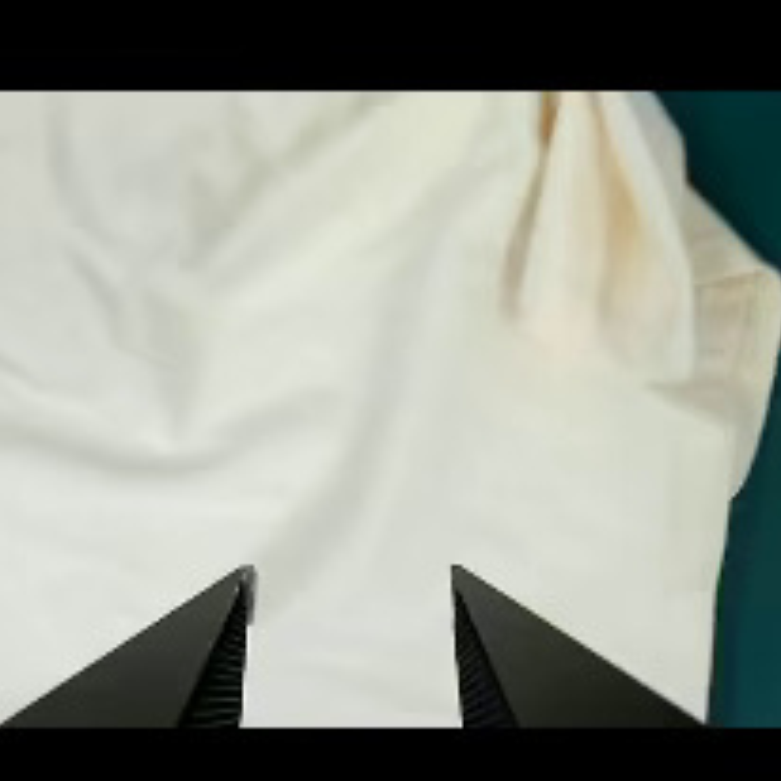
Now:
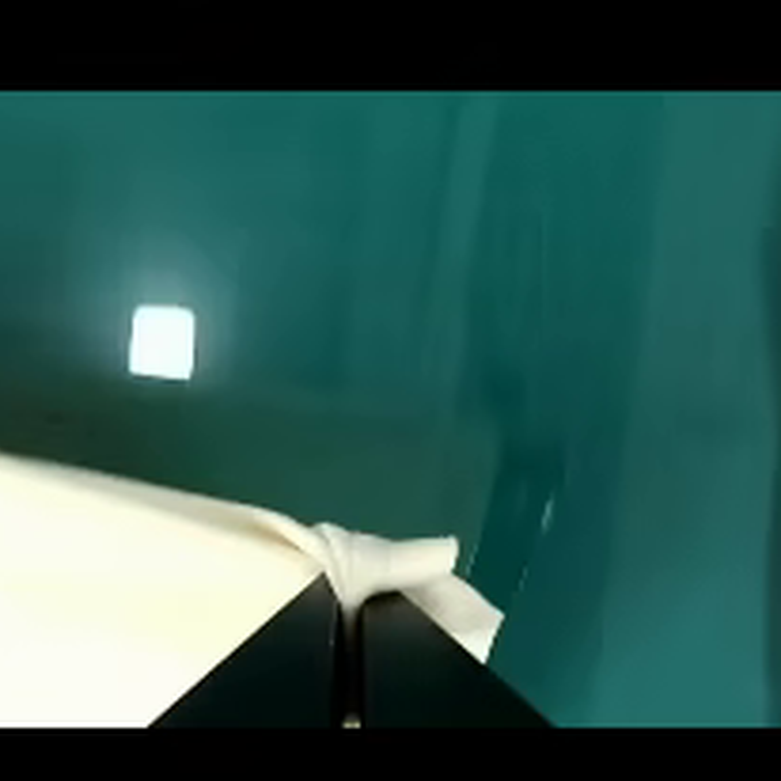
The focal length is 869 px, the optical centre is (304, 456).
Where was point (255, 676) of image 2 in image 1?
on the gripper
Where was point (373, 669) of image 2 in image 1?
on the gripper
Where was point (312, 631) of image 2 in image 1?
on the gripper
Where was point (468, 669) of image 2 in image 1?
on the gripper
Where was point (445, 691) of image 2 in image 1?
on the gripper
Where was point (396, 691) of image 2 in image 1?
on the gripper
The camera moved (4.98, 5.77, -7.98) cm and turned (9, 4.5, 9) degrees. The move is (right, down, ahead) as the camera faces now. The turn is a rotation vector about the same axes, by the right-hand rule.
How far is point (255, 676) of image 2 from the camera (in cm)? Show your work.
Match in image 1: it moves with the camera, so can't triangulate
Estimated depth ≈ 11.9 cm
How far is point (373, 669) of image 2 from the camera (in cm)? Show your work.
Match in image 1: it moves with the camera, so can't triangulate
Estimated depth ≈ 12.3 cm
